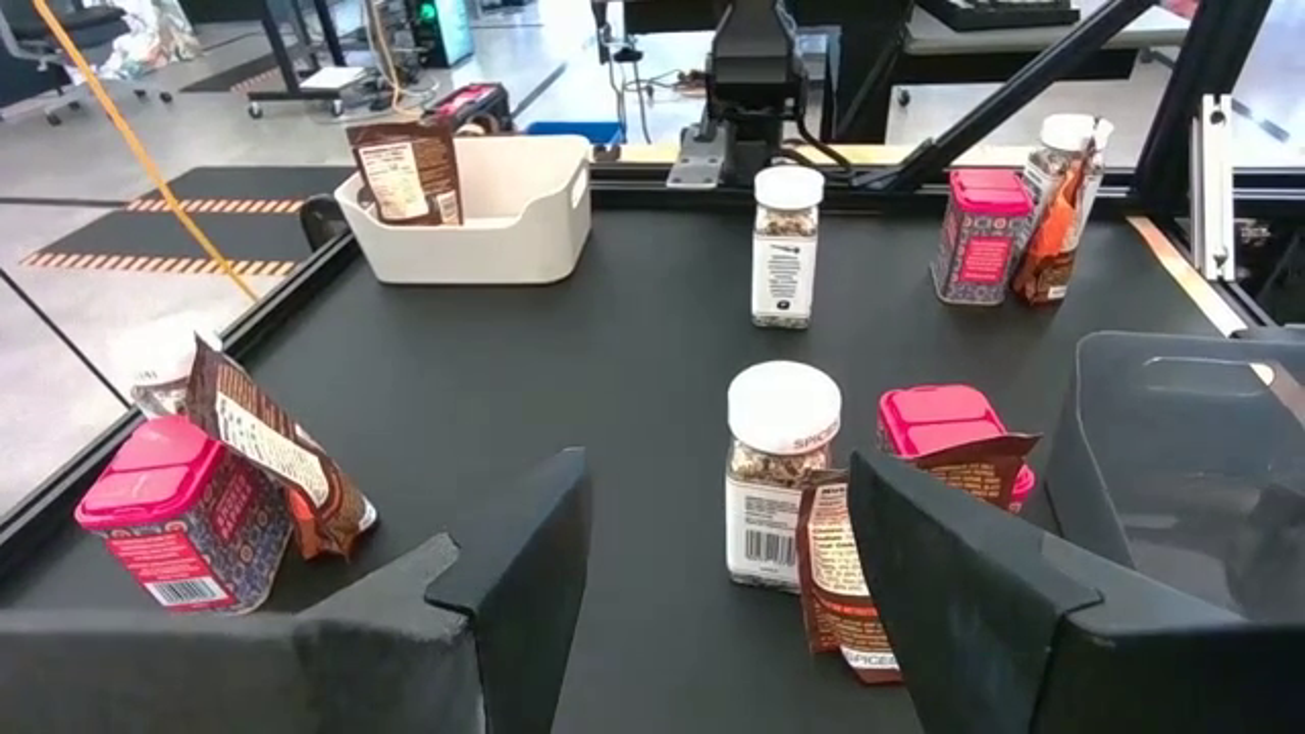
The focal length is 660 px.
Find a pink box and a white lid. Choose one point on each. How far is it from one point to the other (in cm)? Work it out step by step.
Pink box: at (184, 508), depth ≈ 27.8 cm
White lid: at (786, 398), depth ≈ 26.5 cm
Difference across the image ≈ 25.7 cm
Depth difference = 27.8 - 26.5 = 1.3 cm
Total distance = √(difference across the image² + depth difference²) = √(25.7² + 1.3²) = 25.7 cm
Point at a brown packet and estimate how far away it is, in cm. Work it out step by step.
Pixel: (233, 408)
Opposite edges: (192, 365), (352, 547)
Size in the image = √((352 - 192)² + (547 - 365)²) = 242 px
True size ≈ 11.7 cm
Distance from the camera = focal length × true size / size in the image = 660 × 11.7 / 242 = 31.9 cm
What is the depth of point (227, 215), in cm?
293.5
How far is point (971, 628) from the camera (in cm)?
7.1
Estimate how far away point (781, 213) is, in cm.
43.3
